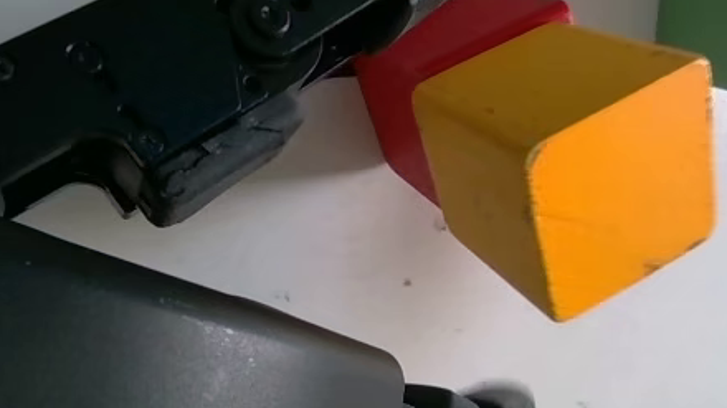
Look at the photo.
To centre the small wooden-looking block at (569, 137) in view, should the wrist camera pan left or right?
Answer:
right
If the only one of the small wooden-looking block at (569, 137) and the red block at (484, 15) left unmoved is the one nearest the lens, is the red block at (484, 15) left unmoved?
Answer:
no
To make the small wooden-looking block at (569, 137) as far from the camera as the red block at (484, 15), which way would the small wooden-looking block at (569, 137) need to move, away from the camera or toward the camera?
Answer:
away from the camera
